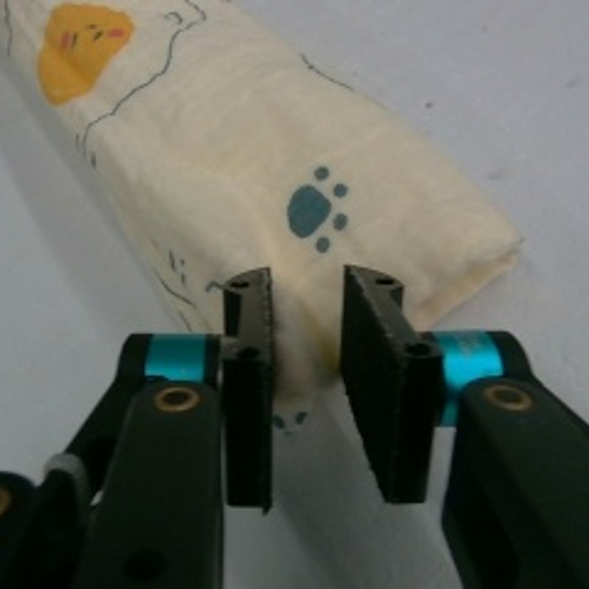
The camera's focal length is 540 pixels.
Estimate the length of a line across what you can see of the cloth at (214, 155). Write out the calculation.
Physical span ~ 7.5 cm
Edge pixels: (128, 235), (313, 65)
Span in the image = sqrt((313 - 128)**2 + (235 - 65)**2) = 251 px
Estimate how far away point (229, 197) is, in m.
0.138
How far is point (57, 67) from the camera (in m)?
0.184
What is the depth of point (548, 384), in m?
0.107
